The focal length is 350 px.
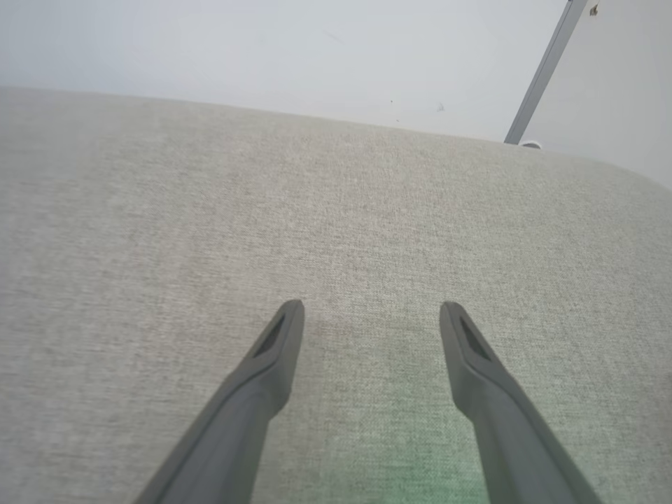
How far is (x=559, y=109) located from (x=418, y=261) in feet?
1.530

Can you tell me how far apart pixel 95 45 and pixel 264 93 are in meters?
0.196

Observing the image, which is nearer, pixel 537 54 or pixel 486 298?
pixel 486 298

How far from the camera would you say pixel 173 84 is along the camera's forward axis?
18.02 inches

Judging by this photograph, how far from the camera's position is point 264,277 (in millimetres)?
163

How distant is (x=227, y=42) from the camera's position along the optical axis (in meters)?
0.420

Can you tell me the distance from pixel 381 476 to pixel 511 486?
65 millimetres

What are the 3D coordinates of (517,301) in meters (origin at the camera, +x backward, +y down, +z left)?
(-0.167, 0.025, -0.093)

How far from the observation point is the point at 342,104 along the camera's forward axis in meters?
0.462

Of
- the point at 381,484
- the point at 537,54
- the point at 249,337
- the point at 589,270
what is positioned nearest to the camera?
the point at 381,484

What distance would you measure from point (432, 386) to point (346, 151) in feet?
0.591

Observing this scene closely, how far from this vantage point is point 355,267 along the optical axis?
172 millimetres

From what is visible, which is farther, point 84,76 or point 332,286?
point 84,76

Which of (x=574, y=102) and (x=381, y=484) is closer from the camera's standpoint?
(x=381, y=484)

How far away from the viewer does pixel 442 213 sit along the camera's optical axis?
21.1 cm

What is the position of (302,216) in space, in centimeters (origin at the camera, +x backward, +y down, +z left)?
(-19.6, -2.0, 1.8)

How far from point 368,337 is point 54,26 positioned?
0.520m

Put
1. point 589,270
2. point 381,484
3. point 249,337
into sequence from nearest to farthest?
point 381,484, point 249,337, point 589,270

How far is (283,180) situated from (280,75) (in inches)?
11.17

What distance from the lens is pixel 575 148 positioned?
52.6cm

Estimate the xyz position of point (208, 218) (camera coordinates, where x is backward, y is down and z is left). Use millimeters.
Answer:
(-188, -18, 66)

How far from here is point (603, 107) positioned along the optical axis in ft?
1.569

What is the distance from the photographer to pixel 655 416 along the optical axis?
131mm
